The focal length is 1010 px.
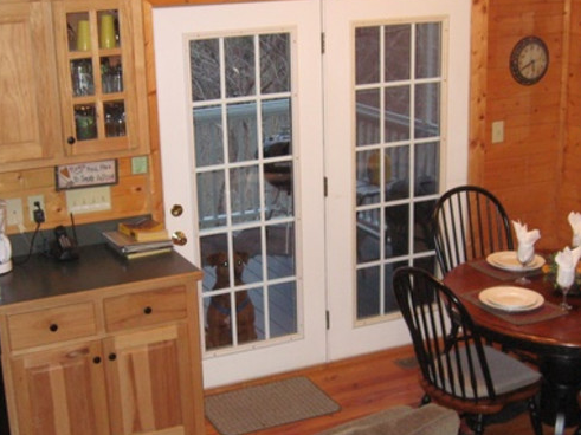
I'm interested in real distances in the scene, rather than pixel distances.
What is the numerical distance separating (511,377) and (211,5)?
2.13 metres

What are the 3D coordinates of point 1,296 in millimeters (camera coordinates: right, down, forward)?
(-1133, 309, 3922)

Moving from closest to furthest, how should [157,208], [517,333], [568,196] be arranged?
[517,333] < [157,208] < [568,196]

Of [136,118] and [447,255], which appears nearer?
[136,118]

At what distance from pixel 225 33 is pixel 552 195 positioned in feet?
7.16

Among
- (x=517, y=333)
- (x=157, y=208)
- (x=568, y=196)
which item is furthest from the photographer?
(x=568, y=196)

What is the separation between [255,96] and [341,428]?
2.27 m

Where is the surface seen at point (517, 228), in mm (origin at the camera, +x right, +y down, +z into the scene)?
(996, 50, 4447)

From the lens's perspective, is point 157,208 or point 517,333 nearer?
point 517,333

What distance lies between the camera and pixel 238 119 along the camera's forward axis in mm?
4825

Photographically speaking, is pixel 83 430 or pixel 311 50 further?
pixel 311 50

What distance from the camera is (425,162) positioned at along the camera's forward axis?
534 cm

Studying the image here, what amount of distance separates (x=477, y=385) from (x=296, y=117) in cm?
165

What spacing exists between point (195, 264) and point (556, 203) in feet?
7.07

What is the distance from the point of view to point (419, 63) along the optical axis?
5.18 meters

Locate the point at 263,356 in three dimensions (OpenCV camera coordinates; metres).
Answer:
(-0.14, 0.71, 5.15)

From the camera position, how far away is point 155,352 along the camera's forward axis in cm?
417

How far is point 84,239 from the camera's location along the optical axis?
15.0 ft

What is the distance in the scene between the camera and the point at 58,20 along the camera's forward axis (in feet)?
13.1

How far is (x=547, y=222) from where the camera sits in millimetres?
5768

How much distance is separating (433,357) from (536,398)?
547mm

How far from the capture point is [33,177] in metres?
4.39

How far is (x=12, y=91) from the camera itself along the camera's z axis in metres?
3.99
